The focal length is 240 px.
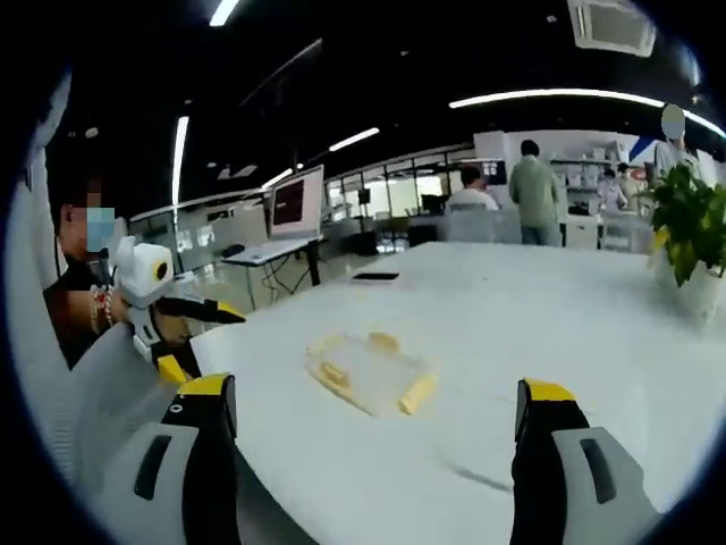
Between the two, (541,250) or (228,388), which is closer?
(228,388)

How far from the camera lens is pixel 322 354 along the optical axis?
1.246 feet

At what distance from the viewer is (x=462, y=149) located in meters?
4.004

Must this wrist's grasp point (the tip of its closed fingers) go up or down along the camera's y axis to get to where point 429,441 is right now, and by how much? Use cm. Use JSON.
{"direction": "down", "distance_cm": 10.8}

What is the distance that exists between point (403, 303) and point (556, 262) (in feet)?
1.901

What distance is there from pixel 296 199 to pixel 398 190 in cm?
447.9

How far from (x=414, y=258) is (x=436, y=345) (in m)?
0.659

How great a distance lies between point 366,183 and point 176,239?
4.309 meters

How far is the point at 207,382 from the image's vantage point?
0.084 m

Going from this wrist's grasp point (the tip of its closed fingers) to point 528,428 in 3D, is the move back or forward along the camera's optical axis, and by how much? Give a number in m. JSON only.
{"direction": "back", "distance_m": 0.063}

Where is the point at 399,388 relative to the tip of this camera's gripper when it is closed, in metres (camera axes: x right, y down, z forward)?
(0.023, 0.086, 0.150)

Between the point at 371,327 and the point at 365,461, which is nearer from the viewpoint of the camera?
the point at 365,461

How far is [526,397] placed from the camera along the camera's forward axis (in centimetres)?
8.0

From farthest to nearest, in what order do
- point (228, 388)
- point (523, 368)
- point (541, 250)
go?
point (541, 250), point (523, 368), point (228, 388)

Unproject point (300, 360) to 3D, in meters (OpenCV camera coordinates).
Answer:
(-0.119, 0.139, 0.369)

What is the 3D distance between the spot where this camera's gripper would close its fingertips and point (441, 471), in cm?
13.2

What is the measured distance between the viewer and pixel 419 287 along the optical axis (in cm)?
63.2

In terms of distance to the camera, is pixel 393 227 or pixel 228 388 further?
pixel 393 227

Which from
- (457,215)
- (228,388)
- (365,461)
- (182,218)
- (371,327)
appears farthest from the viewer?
(182,218)

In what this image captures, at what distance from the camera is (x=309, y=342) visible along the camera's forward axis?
42.7 cm

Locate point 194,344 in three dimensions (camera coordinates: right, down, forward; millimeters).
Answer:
(-427, 164, 445)

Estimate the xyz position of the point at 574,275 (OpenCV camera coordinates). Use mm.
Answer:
(591, -3, 518)

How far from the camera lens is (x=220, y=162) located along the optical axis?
3958mm

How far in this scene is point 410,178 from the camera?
15.599ft

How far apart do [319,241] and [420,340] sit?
520mm

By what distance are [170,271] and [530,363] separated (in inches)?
19.70

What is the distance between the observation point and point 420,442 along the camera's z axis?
0.194m
